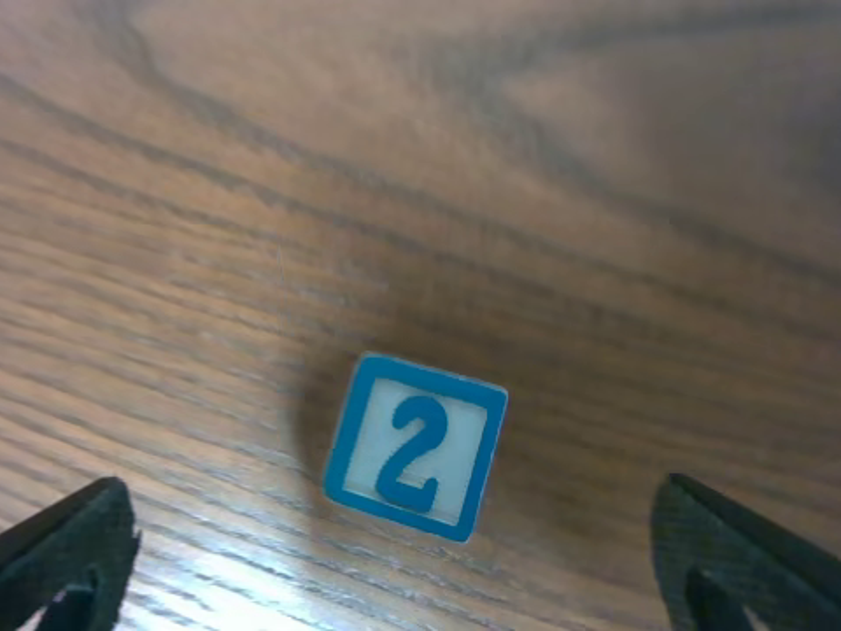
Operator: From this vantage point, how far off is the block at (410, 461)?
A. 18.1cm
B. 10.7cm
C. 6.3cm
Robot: B.
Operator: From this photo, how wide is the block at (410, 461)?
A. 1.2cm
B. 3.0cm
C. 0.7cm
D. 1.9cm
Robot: B.
